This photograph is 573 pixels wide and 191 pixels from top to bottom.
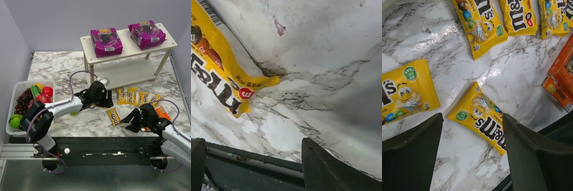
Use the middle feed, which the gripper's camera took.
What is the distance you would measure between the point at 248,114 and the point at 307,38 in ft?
0.36

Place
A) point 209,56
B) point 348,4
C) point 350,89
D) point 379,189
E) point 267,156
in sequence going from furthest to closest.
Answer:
point 267,156 > point 209,56 > point 350,89 > point 348,4 > point 379,189

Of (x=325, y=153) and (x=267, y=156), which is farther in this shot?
(x=267, y=156)

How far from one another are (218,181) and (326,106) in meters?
0.36

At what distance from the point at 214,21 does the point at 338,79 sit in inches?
3.26

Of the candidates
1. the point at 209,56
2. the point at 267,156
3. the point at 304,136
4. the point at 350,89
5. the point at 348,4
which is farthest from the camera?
the point at 267,156

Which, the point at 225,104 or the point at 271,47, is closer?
the point at 271,47

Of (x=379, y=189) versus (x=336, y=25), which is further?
(x=336, y=25)

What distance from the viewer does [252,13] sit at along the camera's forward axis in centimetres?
14.6

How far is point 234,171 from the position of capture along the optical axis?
1.175 ft

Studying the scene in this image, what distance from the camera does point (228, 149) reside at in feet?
1.06

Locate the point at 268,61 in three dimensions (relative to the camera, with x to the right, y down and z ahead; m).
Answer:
(-0.011, -0.021, 0.163)

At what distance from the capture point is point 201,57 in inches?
6.63

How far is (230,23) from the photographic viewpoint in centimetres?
16.5

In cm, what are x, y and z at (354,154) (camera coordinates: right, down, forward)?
(4.2, 3.7, 16.5)

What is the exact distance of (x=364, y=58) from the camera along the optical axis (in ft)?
0.39

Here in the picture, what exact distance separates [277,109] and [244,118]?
0.06 metres

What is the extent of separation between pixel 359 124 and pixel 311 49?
0.160ft

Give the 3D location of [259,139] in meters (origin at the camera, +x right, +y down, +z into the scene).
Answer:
(-0.025, 0.040, 0.240)

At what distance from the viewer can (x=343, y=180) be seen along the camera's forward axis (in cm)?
8.6

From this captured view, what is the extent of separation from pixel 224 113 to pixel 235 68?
11.1 centimetres

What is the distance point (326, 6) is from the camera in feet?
0.38

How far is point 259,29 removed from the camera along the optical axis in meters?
0.15
